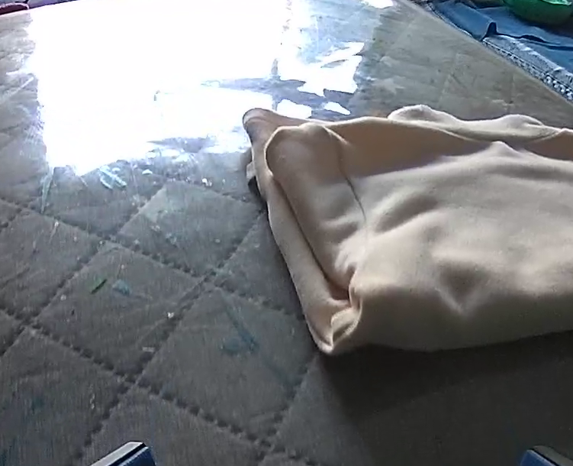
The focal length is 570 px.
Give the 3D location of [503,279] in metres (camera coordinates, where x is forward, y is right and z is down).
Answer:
(0.202, 0.081, 0.016)

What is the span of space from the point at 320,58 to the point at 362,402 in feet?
1.023

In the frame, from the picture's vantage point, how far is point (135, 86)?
364mm

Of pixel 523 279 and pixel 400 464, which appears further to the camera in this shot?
pixel 523 279

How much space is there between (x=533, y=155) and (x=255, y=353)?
0.632 ft

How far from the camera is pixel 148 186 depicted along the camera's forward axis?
272 millimetres

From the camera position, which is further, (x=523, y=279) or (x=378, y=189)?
(x=378, y=189)

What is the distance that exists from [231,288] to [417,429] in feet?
0.297

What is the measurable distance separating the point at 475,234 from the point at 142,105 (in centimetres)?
22.0

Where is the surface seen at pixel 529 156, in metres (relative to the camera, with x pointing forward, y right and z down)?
(0.288, 0.130, -0.044)

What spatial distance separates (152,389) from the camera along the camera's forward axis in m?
0.181

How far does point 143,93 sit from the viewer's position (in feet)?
1.169

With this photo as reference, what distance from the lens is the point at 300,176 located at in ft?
0.807

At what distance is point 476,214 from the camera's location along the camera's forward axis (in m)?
0.242

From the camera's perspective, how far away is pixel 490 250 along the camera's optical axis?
0.715 feet

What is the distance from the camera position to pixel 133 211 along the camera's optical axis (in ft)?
0.838

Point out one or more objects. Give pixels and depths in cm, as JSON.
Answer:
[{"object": "quilted counter", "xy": [123, 309], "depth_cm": 20.9}, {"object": "cream garment", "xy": [497, 225], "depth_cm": 23.8}]

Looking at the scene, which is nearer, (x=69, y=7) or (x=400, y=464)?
(x=400, y=464)
